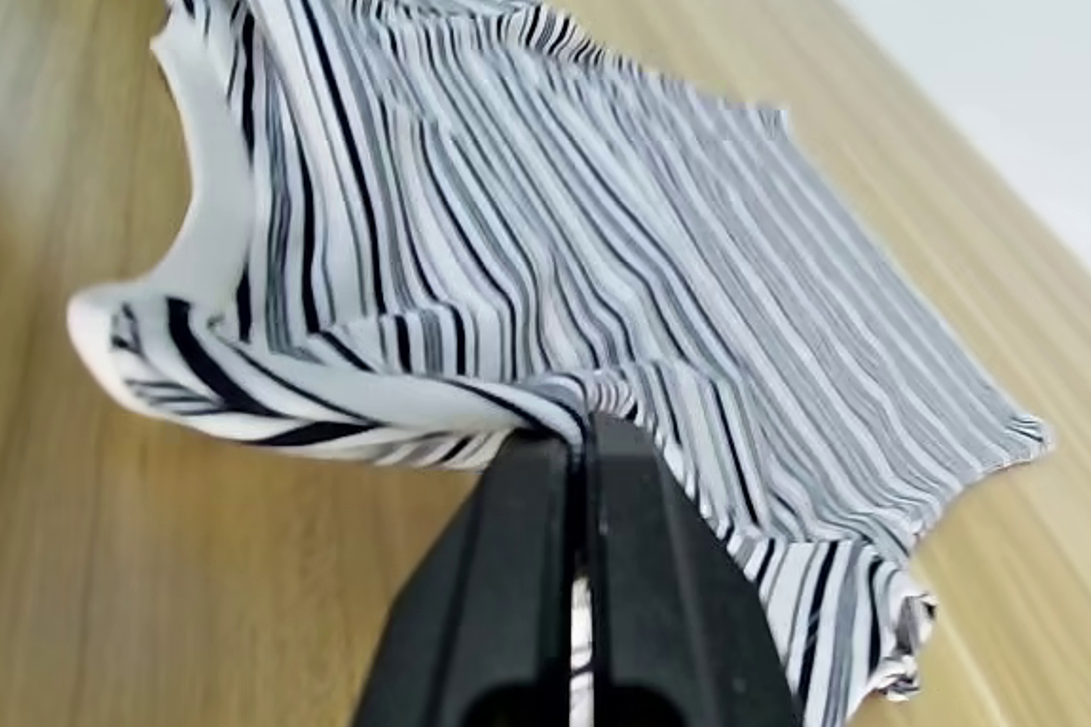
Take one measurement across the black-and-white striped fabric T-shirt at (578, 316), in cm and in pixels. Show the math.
Real size: about 38.8 cm
Edge pixels: (183, 118), (948, 503)
Size in the image = sqrt((948 - 183)^2 + (503 - 118)^2) = 856 px
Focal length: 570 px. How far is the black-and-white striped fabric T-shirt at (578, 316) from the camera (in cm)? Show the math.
Distance from the camera = focal length * real size / size in the image = 570 * 38.8 / 856 = 25.8 cm
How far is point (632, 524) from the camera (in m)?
0.07
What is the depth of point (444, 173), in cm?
26.9
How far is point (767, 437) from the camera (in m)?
0.26
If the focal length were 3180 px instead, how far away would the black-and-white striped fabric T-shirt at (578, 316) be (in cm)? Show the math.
Distance from the camera = focal length * real size / size in the image = 3180 * 38.8 / 856 = 144.1 cm
